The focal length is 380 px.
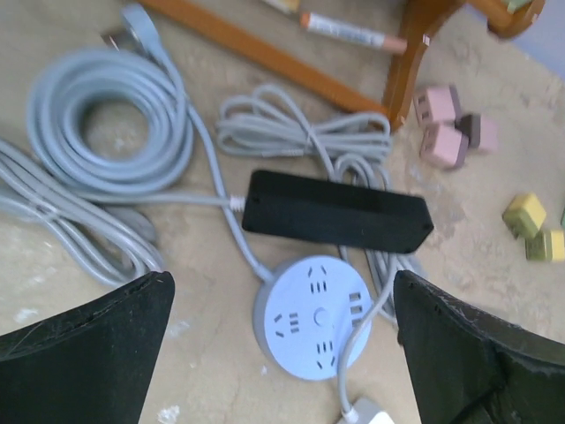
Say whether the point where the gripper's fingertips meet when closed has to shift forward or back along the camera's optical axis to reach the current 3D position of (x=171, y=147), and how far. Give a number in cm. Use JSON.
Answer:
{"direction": "forward", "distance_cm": 13.9}

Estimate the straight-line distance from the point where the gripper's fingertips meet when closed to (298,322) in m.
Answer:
0.189

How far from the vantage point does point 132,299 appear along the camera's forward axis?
0.114m

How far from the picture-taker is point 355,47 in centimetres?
40.6

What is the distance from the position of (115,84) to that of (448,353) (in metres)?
0.275

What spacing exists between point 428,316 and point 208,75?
303mm

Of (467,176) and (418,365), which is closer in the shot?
(418,365)

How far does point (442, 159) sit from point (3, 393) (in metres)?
0.424

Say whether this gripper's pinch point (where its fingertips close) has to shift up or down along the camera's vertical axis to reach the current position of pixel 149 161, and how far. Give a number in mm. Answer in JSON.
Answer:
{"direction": "up", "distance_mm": 63}

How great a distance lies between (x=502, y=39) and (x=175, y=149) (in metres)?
0.266

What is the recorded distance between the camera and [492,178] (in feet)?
1.556

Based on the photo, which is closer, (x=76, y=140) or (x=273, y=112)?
(x=76, y=140)

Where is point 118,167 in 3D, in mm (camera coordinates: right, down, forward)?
(-114, -31, 269)

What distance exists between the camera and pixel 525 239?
0.485 meters

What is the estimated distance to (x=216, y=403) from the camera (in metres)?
0.320

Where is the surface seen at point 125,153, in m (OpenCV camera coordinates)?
(-0.126, -0.047, 0.312)

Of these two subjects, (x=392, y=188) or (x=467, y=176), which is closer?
(x=392, y=188)

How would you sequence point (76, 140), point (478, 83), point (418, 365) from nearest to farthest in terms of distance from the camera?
point (418, 365) → point (76, 140) → point (478, 83)

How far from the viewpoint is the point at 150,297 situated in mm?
127

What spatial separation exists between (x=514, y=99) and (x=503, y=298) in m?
0.270

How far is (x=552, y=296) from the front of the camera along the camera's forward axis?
50.0cm

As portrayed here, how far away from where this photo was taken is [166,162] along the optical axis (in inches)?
11.26

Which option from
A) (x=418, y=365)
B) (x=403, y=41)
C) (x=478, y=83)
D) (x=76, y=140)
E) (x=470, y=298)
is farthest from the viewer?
(x=478, y=83)

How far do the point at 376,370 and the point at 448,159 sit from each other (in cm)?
24.0

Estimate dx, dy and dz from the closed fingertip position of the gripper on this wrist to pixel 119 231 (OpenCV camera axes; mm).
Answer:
(-114, -12, 124)

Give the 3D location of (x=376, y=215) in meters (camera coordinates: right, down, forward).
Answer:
(0.076, 0.003, 0.301)

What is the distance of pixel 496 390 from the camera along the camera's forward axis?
2.76 inches
